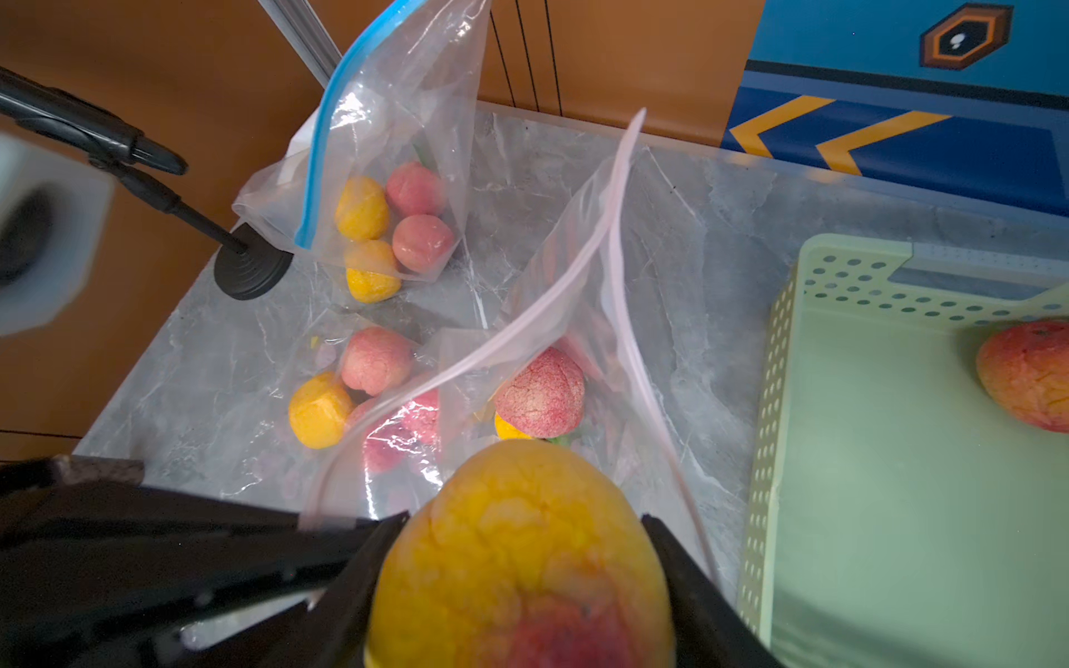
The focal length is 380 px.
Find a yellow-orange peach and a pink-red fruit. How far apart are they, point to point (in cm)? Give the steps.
Yellow-orange peach: at (521, 567), depth ≈ 6.9 cm
Pink-red fruit: at (542, 393), depth ≈ 24.2 cm
Gap across the image ≈ 1.3 cm
Depth gap = 24.2 - 6.9 = 17.3 cm
Straight-line distance = sqrt(gap across the image^2 + depth gap^2) = sqrt(1.3^2 + 17.3^2) = 17.3 cm
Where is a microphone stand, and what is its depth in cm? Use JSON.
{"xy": [251, 269], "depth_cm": 48.9}
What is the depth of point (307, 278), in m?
0.481
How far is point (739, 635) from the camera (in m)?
0.061
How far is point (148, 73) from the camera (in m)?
0.450
